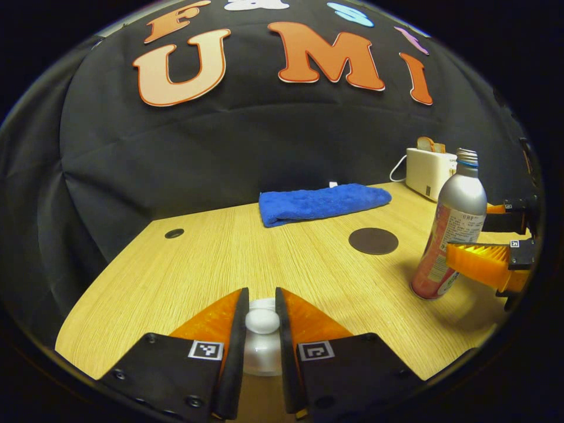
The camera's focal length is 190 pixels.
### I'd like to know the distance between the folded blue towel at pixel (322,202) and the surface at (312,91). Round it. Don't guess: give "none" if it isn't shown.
~36 cm

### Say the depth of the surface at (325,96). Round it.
It's about 44 cm away.

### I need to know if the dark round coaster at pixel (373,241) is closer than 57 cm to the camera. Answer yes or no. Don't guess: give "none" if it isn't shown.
Yes.

